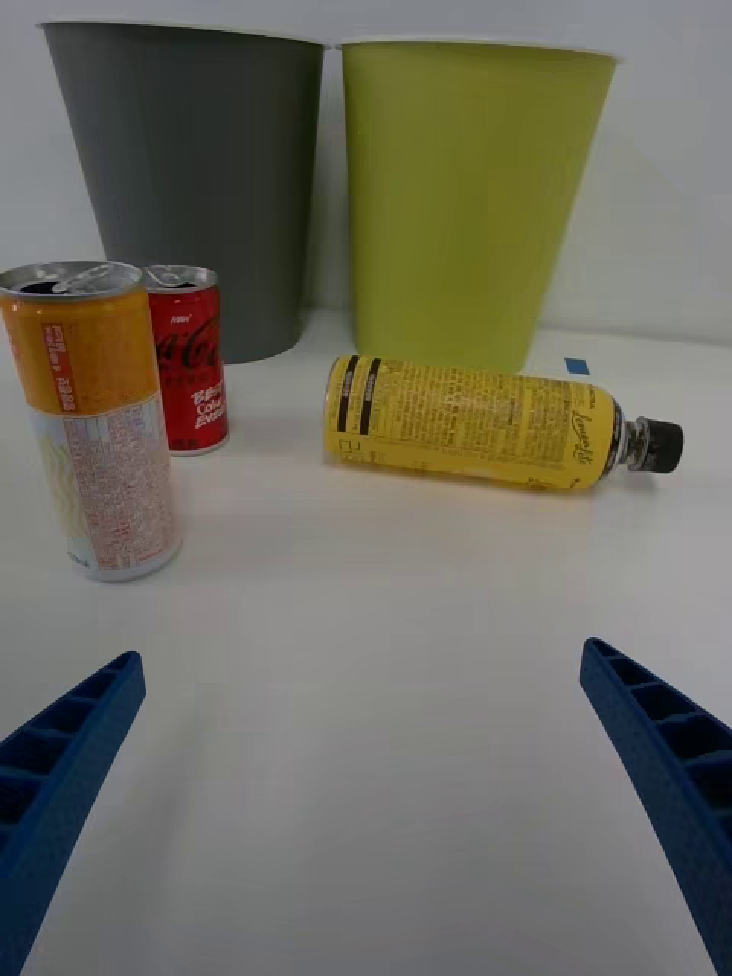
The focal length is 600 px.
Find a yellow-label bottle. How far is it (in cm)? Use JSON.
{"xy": [479, 423], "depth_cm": 33.4}
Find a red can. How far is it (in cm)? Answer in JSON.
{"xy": [192, 359], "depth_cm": 34.4}
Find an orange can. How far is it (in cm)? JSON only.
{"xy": [95, 420], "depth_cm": 23.1}
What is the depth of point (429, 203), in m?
0.415
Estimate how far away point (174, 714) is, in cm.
22.3
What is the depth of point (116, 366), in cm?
22.6
